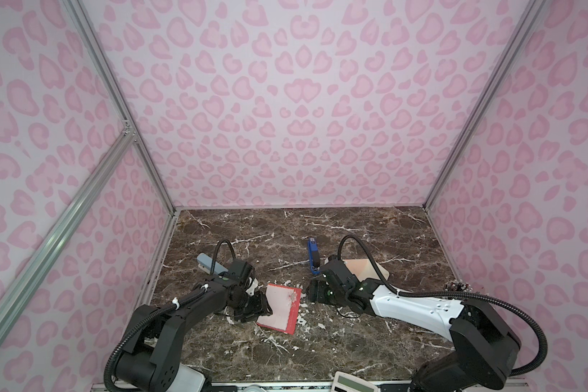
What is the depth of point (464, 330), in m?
0.438
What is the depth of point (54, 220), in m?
0.661
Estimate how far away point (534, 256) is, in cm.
75.6
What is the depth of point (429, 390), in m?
0.622
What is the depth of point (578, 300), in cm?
64.2
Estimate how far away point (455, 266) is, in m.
1.072
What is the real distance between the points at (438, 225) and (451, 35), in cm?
72.3
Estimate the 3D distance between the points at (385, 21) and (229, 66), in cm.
46.6
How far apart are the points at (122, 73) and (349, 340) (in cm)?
109.9
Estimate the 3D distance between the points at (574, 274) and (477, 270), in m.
0.328
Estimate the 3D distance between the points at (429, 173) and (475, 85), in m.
0.351
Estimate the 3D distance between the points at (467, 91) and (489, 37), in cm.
14.7
